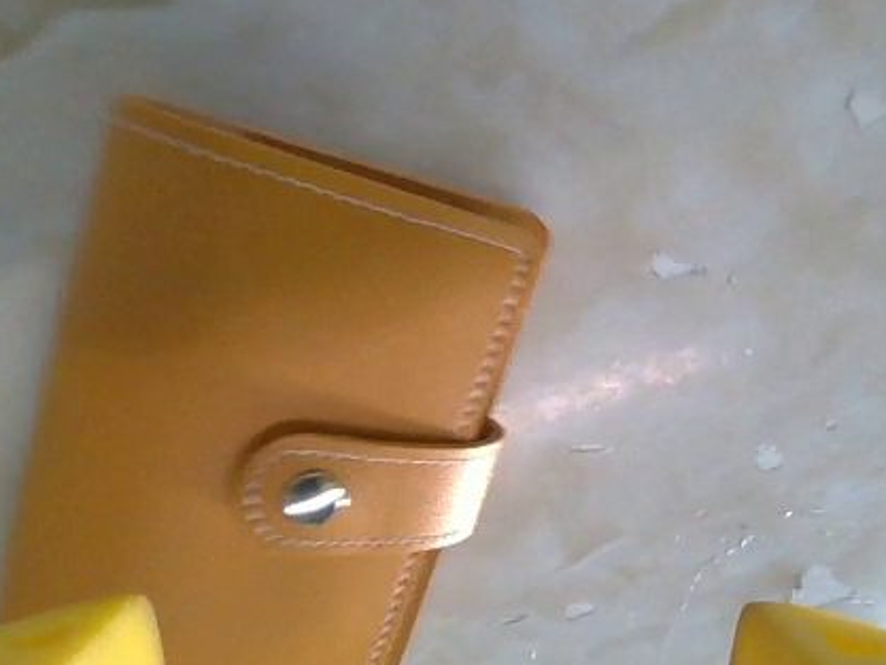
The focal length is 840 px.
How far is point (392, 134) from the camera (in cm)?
14.9
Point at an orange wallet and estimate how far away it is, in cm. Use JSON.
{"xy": [266, 442], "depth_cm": 13.7}
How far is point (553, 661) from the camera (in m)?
0.193
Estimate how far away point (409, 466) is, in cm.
14.3
